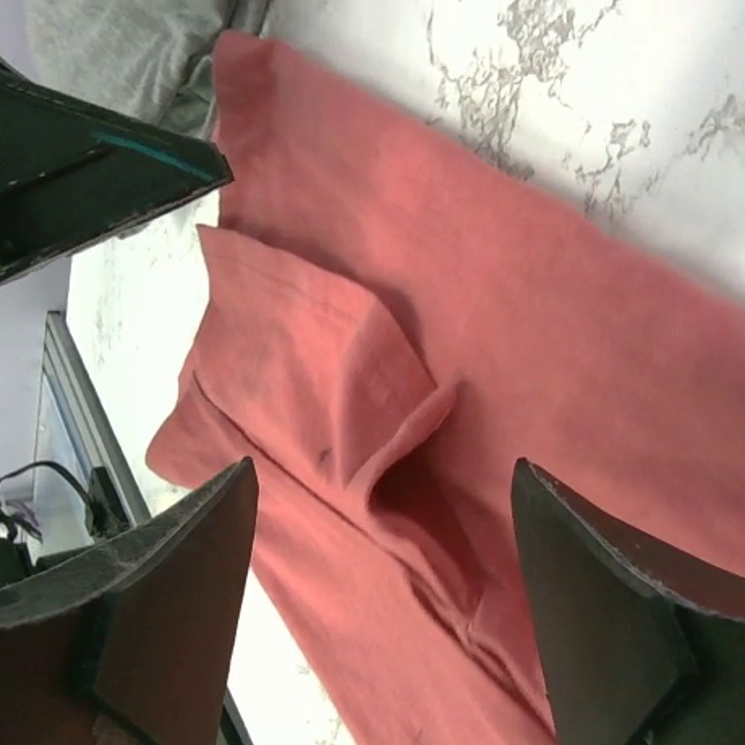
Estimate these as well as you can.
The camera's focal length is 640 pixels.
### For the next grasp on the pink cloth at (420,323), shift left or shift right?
Right, I think.

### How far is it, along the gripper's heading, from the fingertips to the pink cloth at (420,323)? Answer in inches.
3.3 inches ahead.

